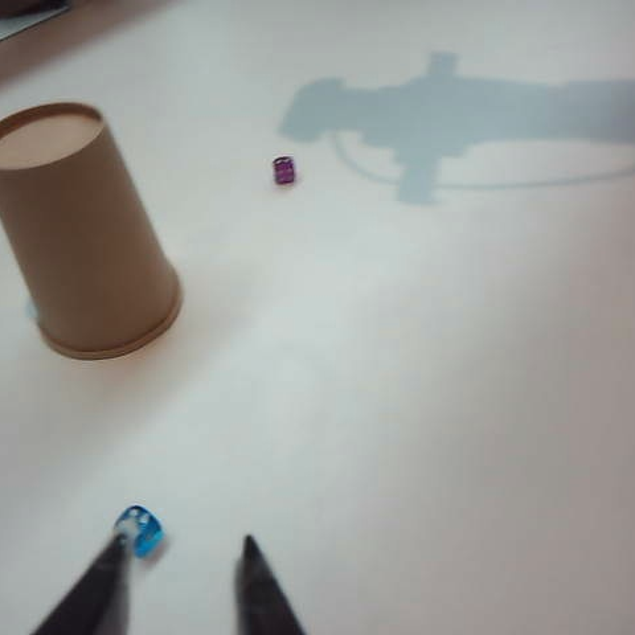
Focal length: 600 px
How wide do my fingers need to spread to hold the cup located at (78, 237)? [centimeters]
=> 5.8 cm
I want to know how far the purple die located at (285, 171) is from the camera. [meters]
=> 0.349 m
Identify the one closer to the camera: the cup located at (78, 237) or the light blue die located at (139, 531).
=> The light blue die
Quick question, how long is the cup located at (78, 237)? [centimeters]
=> 11.3 cm
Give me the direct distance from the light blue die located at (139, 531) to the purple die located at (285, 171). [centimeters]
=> 22.4 cm
